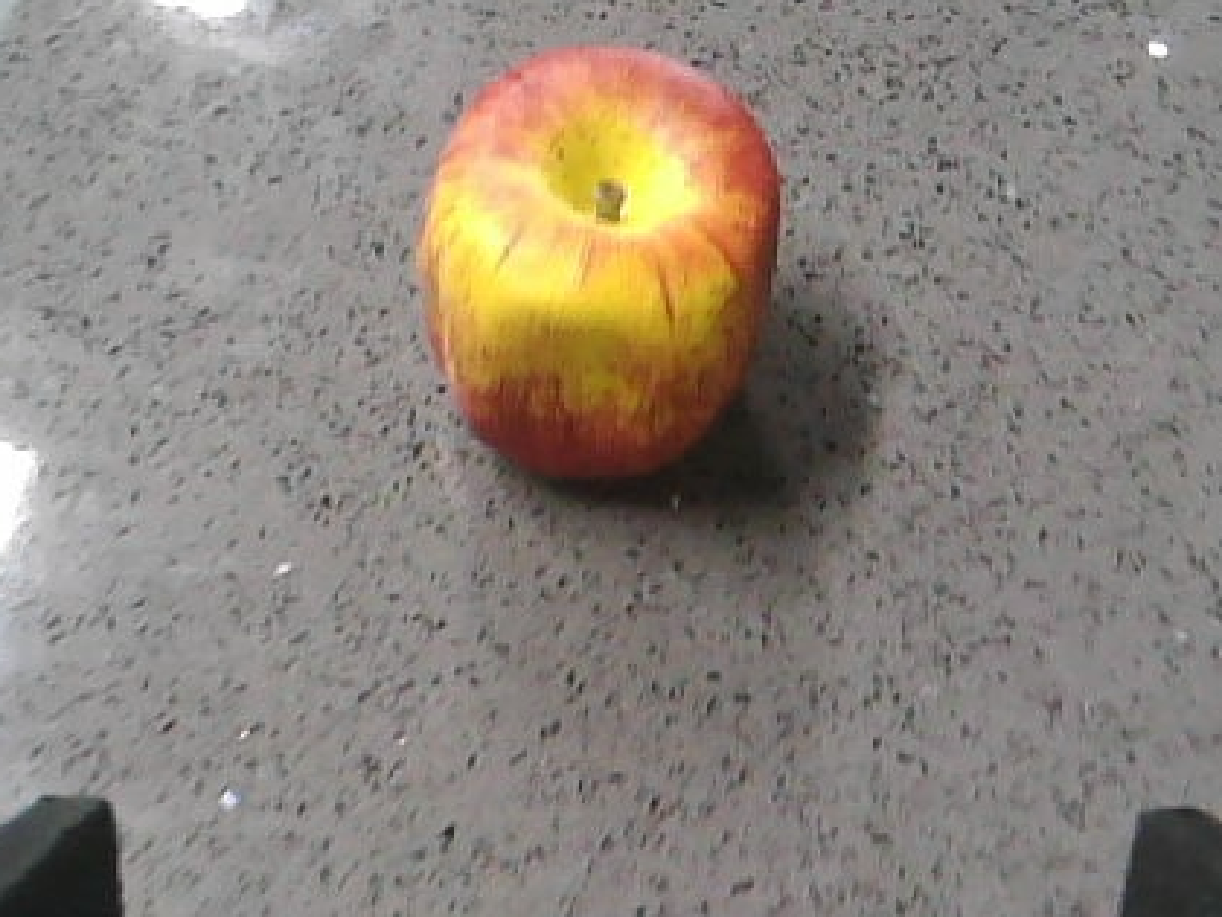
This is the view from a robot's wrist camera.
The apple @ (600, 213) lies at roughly 256 millimetres from the camera.
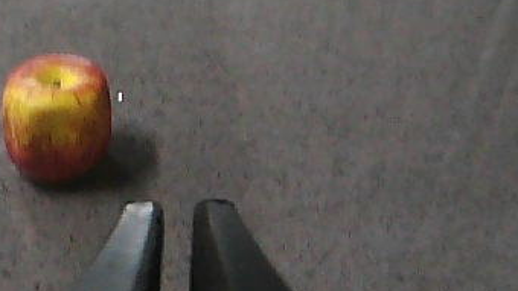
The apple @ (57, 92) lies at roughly 439 millimetres from the camera.
